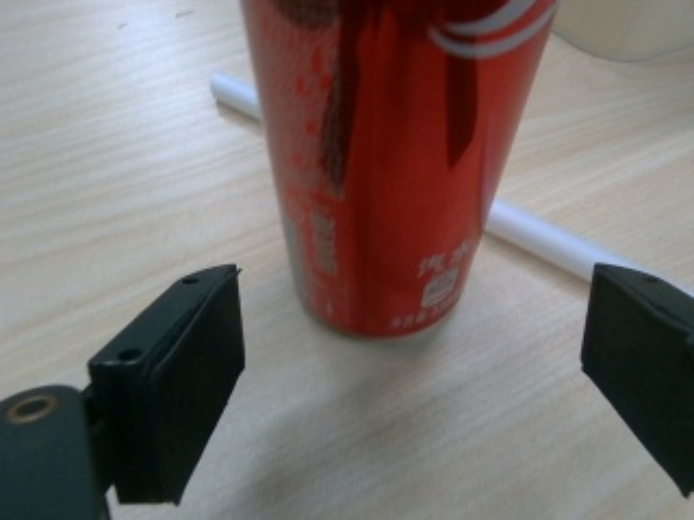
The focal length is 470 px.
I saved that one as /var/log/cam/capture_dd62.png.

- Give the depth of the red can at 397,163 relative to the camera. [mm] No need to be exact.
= 87
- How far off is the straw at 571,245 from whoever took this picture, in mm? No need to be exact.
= 153
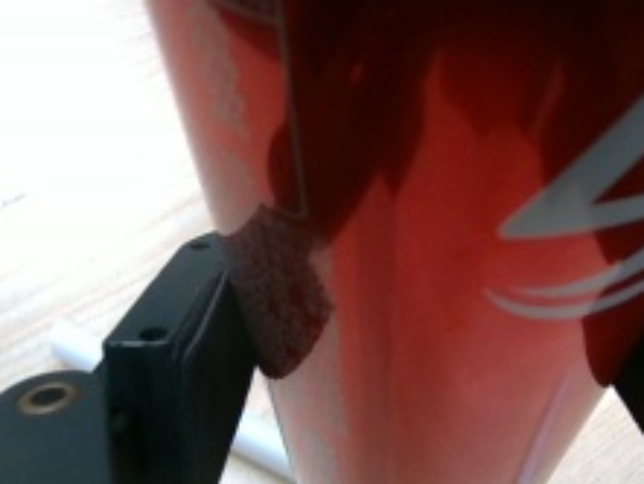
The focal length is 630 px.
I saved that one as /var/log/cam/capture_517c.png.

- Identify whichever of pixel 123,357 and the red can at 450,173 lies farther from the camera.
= pixel 123,357
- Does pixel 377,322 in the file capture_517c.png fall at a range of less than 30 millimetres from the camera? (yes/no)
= No
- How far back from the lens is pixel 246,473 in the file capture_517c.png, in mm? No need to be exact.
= 195
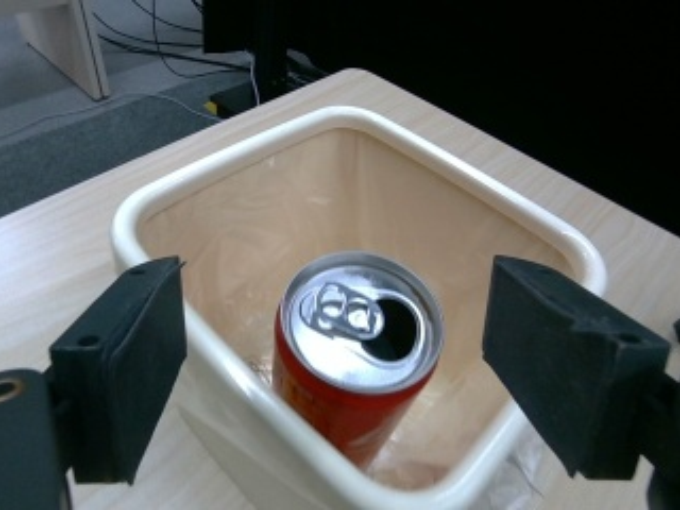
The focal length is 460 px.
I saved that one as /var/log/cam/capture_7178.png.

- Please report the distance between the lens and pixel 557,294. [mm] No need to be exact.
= 86
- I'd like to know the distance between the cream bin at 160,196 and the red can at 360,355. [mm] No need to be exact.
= 102
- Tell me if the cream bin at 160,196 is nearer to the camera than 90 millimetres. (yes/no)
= No
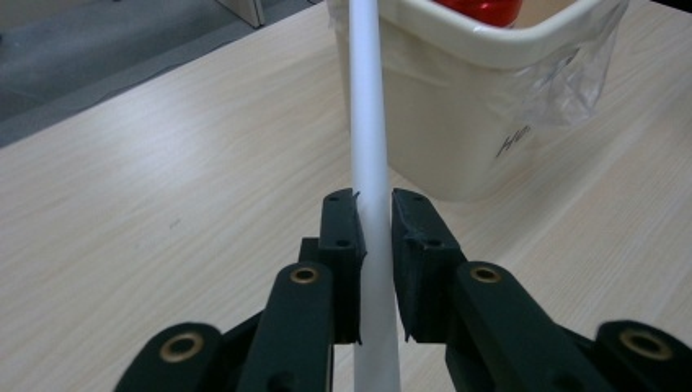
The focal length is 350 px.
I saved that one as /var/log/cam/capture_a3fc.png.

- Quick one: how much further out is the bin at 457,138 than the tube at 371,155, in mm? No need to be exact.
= 124
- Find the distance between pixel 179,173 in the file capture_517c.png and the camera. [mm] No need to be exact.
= 280
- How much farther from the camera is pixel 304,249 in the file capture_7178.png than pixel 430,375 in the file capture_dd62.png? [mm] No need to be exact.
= 151
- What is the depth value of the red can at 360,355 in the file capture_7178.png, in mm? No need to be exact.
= 146
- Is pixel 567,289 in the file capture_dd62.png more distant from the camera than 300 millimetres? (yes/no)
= No
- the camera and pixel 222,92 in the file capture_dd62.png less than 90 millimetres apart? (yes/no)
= No
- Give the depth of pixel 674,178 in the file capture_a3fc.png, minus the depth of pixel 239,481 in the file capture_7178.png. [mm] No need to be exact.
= 52
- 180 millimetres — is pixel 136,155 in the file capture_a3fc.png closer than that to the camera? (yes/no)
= No
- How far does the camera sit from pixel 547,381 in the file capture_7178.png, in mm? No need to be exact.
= 83
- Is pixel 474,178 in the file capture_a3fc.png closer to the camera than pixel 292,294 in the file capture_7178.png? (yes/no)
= No
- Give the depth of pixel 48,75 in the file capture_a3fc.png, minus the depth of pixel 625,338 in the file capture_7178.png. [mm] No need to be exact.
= 1487
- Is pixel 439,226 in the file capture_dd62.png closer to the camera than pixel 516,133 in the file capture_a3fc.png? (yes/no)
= Yes
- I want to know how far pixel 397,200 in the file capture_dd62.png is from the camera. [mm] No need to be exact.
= 94
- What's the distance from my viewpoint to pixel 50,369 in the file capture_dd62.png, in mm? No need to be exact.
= 138
